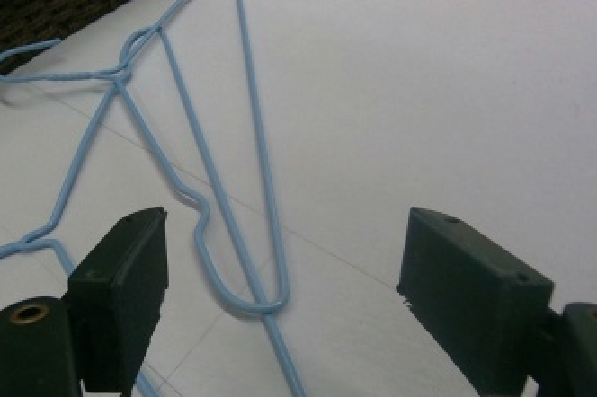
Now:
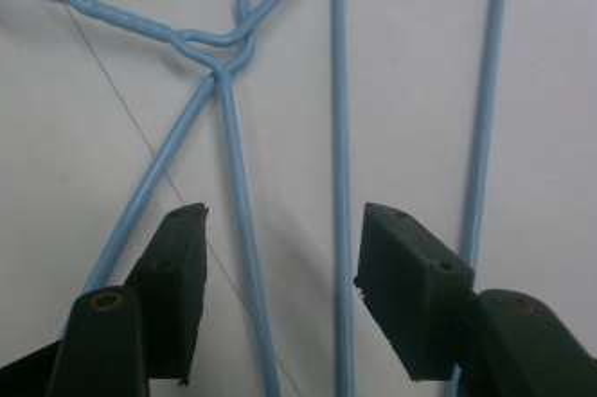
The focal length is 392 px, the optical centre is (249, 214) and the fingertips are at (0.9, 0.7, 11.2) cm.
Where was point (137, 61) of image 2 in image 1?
[79, 93]
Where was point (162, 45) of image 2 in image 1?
[89, 83]
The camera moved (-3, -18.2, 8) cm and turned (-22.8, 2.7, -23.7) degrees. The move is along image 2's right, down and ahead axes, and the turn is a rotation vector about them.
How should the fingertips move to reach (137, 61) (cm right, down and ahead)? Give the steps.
Same point in image 1: (79, 93)
Lens distortion: small
Without the rotation = (79, 93) rotated by (22.8, -2.7, 23.7) degrees = (125, -207)
Parallax in y = -207 - 61 = -268 px
Pixels from centre = -207 - 214 = -421 px
Depth = (focal length * move down - pixels from centre * move ahead) / parallax = (392 * (-18.2) - (-421) * 8) / (-268) = (-7134.4 - (-3368)) / (-268) = -3766.4 / (-268) = 14.1 cm
Right of the camera = (x - centre x) * depth / focal length = (137 - 249) * 14.1 / 392 = -4.0 cm
Down from the camera = (y - centre y) * depth / focal length = (61 - 214) * 14.1 / 392 = -5.5 cm
From the fingertips = (right, down, depth) - fingertips = (-4.0, -5.5, 14.1) - (0.9, 0.7, 11.2) = (-4.9, -6.2, 2.9) cm
Between the fingers? no
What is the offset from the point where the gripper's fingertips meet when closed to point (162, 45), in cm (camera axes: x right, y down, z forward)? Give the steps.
Same point in image 1: (89, 83)
Lens distortion: small
Without the rotation = (89, 83) rotated by (22.8, -2.7, 23.7) degrees = (142, -217)
Parallax in y = -217 - 45 = -262 px
Pixels from centre = -217 - 214 = -431 px
Depth = (focal length * move down - pixels from centre * move ahead) / parallax = (392 * (-18.2) - (-431) * 8) / (-262) = (-7134.4 - (-3448)) / (-262) = -3686.4 / (-262) = 14.1 cm
Right of the camera = (x - centre x) * depth / focal length = (162 - 249) * 14.1 / 392 = -3.1 cm
Down from the camera = (y - centre y) * depth / focal length = (45 - 214) * 14.1 / 392 = -6.1 cm
From the fingertips = (right, down, depth) - fingertips = (-3.1, -6.1, 14.1) - (0.9, 0.7, 11.2) = (-4.0, -6.8, 2.9) cm
Between the fingers? no
